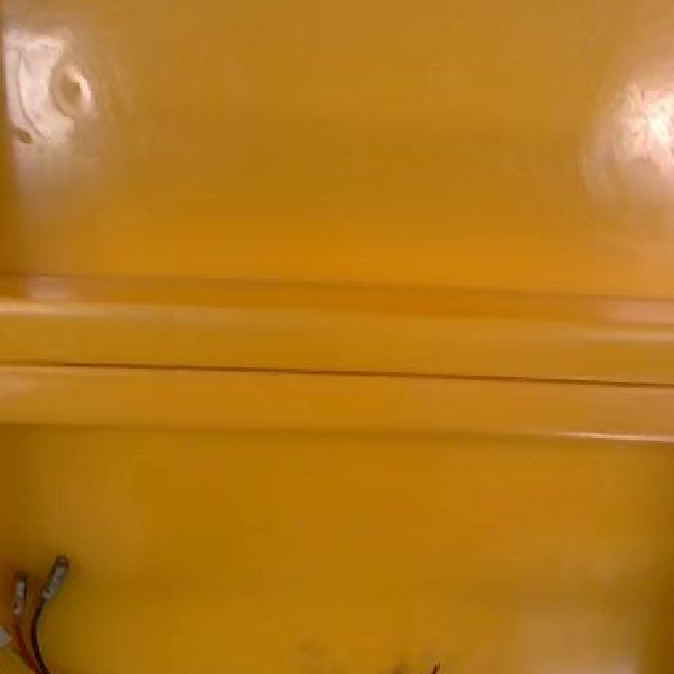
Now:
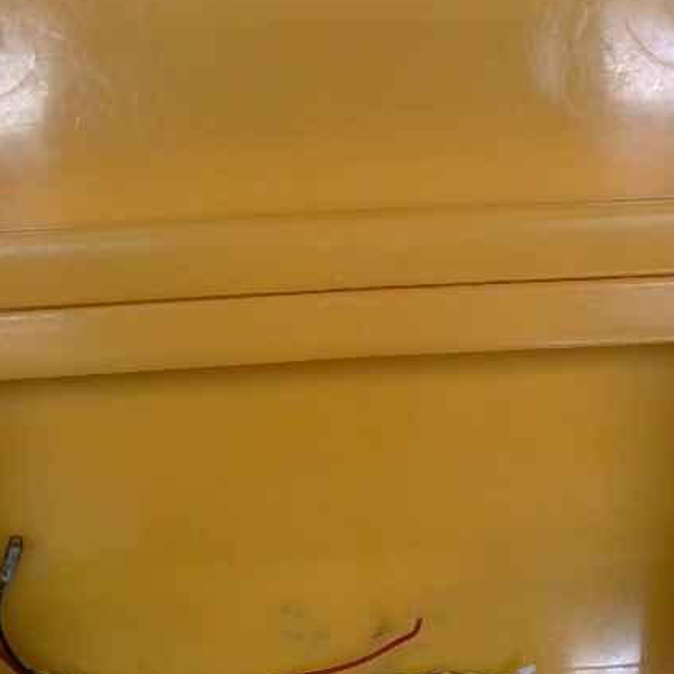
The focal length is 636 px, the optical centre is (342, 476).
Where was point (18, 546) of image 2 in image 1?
[64, 566]
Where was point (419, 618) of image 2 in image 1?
[437, 665]
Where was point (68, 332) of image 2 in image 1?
[160, 392]
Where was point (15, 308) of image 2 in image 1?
[115, 367]
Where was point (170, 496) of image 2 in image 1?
[213, 532]
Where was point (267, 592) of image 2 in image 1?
[292, 629]
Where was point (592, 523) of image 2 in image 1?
[602, 589]
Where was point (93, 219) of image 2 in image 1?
[172, 274]
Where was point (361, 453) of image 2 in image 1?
[395, 507]
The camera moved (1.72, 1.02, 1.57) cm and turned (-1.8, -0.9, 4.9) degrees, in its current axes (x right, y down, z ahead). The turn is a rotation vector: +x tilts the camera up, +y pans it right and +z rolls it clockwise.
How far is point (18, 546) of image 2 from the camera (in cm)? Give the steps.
Match in image 1: (64, 566)
Lens distortion: small
With the camera's turn undone = (64, 566) rotated by (1.8, 0.9, -4.9) degrees = (85, 568)
Shift in x = 85 − 18 = 67 px
Pixels from centre = 85 − 342 = -257 px
Depth = (focal length × move right − pixels from centre × move ahead) ÷ shift = (636 × 1.72 − (-257) × 1.57) ÷ 67 = (1093.92 − (-403.49)) ÷ 67 = 1497.41 ÷ 67 = 22.3 cm
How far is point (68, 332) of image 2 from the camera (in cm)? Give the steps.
Match in image 1: (160, 392)
Lens distortion: small
With the camera's turn undone = (160, 392) rotated by (1.8, 0.9, -4.9) degrees = (163, 387)
Shift in x = 163 − 68 = 95 px
Pixels from centre = 163 − 342 = -179 px
Depth = (focal length × move right − pixels from centre × move ahead) ÷ shift = (636 × 1.72 − (-179) × 1.57) ÷ 95 = (1093.92 − (-281.03)) ÷ 95 = 1374.95 ÷ 95 = 14.5 cm
